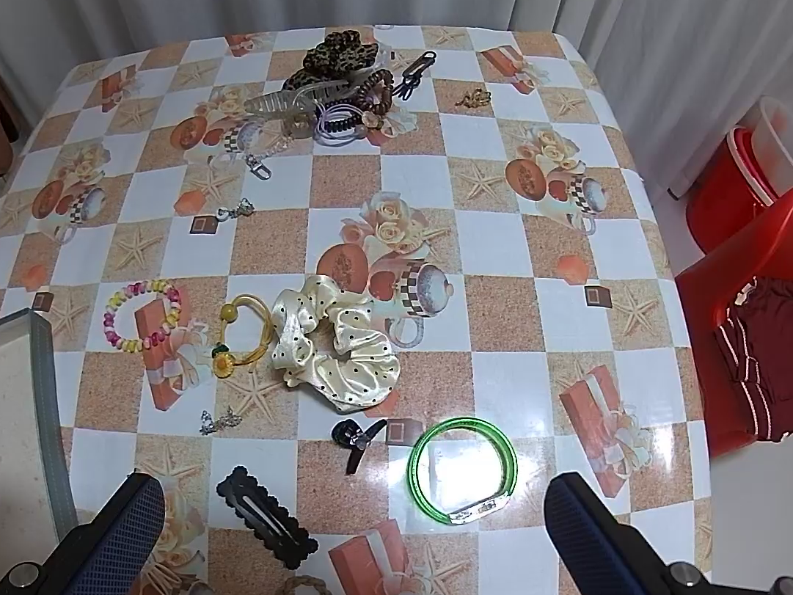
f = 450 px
Prompt: How much is the width of the cream dotted scrunchie seen at x=335, y=351?
Response: About 7.0 cm

Prompt: Point to a black scalloped clip, then give the depth in cm.
Response: x=266, y=520, 29.6 cm

Prompt: Point to a checkered orange-and-white cloth.
Response: x=518, y=318

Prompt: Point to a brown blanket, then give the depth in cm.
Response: There isn't a brown blanket in this view.

